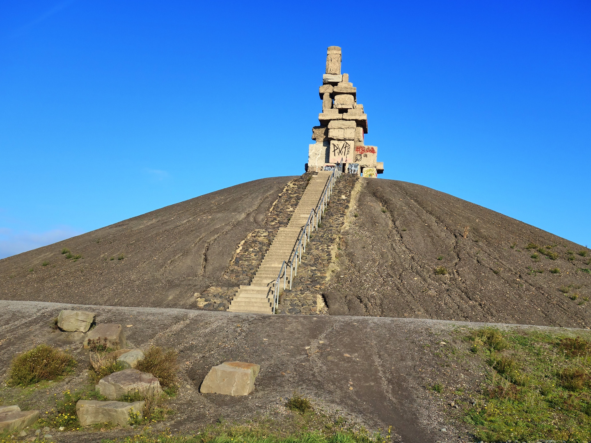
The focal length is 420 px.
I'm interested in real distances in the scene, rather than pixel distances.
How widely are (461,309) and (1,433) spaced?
15.5 metres

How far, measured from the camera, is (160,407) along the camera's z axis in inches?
350

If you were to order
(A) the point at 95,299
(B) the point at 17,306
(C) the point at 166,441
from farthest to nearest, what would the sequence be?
(A) the point at 95,299 → (B) the point at 17,306 → (C) the point at 166,441

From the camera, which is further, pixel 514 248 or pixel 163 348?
pixel 514 248

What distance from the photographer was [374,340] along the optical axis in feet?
40.2

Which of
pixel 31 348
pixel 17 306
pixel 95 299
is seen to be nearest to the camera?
pixel 31 348

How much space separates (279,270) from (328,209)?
27.4ft

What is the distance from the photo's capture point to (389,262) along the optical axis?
21.2 metres

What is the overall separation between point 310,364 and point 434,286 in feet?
32.6

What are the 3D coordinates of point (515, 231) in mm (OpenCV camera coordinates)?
(13728, 626, 26415)

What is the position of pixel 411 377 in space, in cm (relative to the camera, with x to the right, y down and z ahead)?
(284, 383, 1037)

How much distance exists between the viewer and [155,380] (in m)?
9.33

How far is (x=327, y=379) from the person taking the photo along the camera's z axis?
10.2 meters

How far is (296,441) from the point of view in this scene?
758 centimetres

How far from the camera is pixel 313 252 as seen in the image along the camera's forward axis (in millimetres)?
21984

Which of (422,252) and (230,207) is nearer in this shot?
(422,252)

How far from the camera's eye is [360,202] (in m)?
28.8

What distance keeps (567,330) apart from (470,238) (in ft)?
35.9

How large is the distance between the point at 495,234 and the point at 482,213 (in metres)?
5.15

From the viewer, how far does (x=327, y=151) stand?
3772 cm

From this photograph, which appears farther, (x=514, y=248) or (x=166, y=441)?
(x=514, y=248)

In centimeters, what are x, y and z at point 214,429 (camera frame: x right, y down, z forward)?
(-154, 397, 806)

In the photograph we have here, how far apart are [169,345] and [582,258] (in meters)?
22.3
